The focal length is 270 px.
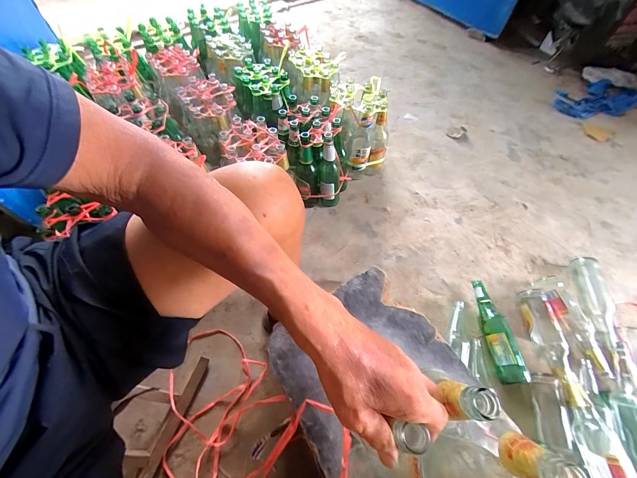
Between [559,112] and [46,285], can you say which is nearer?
[46,285]

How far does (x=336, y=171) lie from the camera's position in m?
0.845

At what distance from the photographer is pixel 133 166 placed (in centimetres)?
24.1

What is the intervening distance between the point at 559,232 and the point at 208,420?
127.5 centimetres

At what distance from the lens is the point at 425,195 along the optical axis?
1.032m

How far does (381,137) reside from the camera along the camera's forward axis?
3.199ft

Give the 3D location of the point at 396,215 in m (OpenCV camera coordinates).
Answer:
(0.275, -0.084, 0.954)

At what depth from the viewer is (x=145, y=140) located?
0.247 metres

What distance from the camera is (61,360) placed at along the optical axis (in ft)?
0.967

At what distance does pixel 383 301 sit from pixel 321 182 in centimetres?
47.5

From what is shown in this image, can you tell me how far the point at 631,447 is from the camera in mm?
592

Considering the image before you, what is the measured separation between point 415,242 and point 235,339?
2.057 feet

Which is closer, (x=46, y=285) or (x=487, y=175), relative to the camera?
(x=46, y=285)

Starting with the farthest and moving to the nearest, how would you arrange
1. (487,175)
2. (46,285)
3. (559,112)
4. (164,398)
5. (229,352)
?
(559,112) → (487,175) → (229,352) → (164,398) → (46,285)

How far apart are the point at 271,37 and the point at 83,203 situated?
0.977 m

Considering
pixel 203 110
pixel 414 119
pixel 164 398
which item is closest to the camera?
pixel 164 398

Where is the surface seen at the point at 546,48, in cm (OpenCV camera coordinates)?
(157.2, -131.1, 187.0)

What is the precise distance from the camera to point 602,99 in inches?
60.83

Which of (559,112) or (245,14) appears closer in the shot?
(245,14)

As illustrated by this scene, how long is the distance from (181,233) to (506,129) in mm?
1566

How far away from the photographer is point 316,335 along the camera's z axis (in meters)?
0.215

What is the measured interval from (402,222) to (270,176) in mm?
709

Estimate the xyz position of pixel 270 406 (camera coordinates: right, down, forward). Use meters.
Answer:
(-0.113, 0.394, 0.640)
